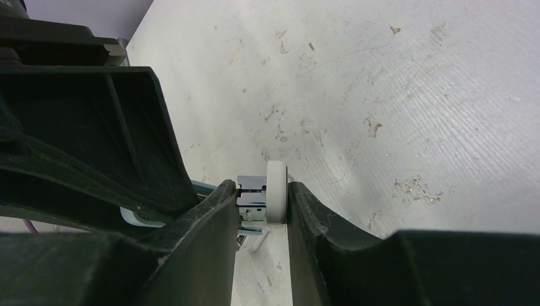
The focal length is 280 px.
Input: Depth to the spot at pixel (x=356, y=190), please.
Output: Roughly 27.2 centimeters from the viewpoint.
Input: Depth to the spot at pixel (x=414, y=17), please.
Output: Roughly 25.5 centimeters from the viewpoint.
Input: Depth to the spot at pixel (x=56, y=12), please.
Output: Roughly 57.1 centimeters from the viewpoint.
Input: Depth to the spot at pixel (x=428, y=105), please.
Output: Roughly 24.0 centimeters from the viewpoint.
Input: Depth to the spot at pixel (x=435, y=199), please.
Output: Roughly 23.0 centimeters from the viewpoint.
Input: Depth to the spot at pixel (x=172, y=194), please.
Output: Roughly 13.3 centimeters from the viewpoint.
